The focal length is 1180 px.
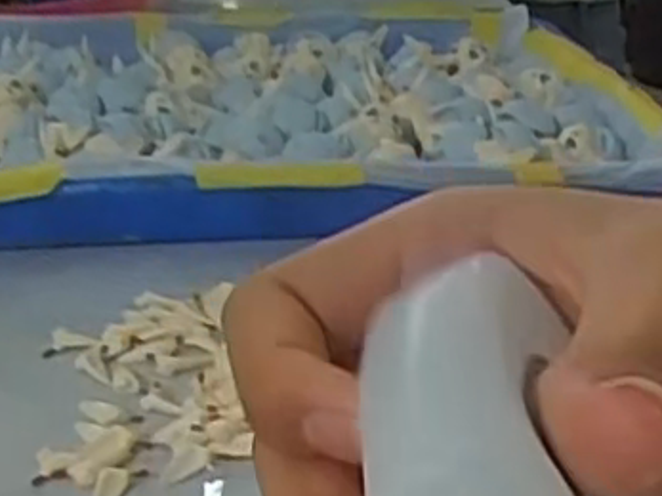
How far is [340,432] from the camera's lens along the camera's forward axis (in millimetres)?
169

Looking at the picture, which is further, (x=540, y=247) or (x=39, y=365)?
(x=39, y=365)

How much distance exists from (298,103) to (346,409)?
0.327 m

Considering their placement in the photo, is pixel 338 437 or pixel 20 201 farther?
pixel 20 201

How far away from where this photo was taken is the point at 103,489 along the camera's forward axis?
10.84 inches

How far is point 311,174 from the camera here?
0.393 meters

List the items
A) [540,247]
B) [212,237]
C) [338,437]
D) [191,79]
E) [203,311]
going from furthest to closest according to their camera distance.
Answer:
[191,79] > [212,237] > [203,311] > [540,247] > [338,437]

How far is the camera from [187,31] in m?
0.589

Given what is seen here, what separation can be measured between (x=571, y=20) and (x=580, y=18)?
0.044 feet

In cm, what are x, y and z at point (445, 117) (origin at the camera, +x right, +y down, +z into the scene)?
(4.5, -5.2, 47.3)

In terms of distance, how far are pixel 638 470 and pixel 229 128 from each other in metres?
0.340

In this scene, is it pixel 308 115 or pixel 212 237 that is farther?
pixel 308 115

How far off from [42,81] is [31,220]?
15.6 cm

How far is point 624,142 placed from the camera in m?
0.471

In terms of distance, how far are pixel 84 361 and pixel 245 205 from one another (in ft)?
0.303

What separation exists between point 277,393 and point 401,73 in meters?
0.384

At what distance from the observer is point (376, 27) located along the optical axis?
60.9cm

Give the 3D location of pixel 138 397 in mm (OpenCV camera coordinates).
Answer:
(-52, 41, 318)

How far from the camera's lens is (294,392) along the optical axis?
174 millimetres

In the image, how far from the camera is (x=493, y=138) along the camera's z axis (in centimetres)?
43.5

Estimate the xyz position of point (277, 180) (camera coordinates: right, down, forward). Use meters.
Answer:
(-0.018, -0.022, 0.394)

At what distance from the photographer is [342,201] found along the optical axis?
1.321 ft

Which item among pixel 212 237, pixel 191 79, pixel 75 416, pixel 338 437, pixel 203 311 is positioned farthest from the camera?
pixel 191 79
